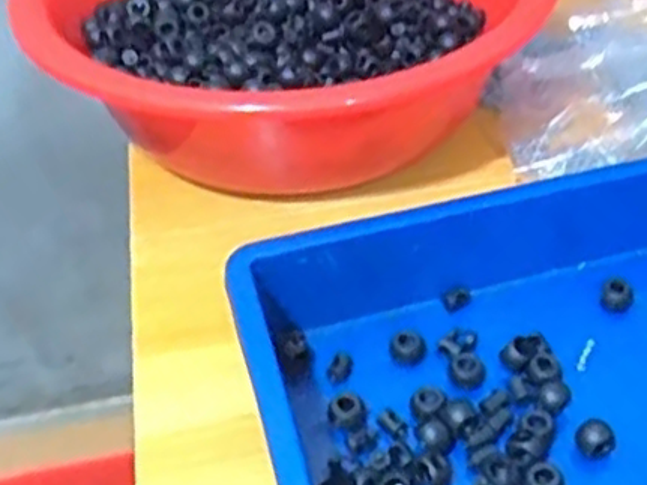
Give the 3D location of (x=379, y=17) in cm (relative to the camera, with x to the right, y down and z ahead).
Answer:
(3.7, -15.1, 59.2)

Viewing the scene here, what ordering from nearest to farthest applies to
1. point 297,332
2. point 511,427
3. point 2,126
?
point 511,427 < point 297,332 < point 2,126

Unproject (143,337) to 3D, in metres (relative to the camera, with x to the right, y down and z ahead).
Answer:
(-0.095, 0.050, 0.485)

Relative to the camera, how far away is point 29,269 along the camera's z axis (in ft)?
3.118

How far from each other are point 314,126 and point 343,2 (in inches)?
5.53

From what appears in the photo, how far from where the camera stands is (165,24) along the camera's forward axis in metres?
0.572

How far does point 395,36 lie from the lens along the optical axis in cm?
59.6

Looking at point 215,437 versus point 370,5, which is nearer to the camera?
point 215,437

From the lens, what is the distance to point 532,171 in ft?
1.786

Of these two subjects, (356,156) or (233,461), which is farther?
(356,156)

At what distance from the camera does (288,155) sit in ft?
1.720

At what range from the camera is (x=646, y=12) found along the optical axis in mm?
600

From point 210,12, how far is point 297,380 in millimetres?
263

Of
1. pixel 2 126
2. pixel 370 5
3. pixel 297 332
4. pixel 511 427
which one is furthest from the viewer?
pixel 2 126

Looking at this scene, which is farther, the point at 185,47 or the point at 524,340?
the point at 185,47

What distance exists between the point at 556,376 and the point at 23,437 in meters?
0.743

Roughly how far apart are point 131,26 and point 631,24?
0.340 metres

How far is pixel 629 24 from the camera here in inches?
23.83

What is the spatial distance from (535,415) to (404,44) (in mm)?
282

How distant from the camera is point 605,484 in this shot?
39.7 cm

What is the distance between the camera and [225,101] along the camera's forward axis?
0.492 metres

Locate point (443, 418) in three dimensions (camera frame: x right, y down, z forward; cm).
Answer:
(5.6, 8.1, 41.3)

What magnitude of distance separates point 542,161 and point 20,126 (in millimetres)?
494
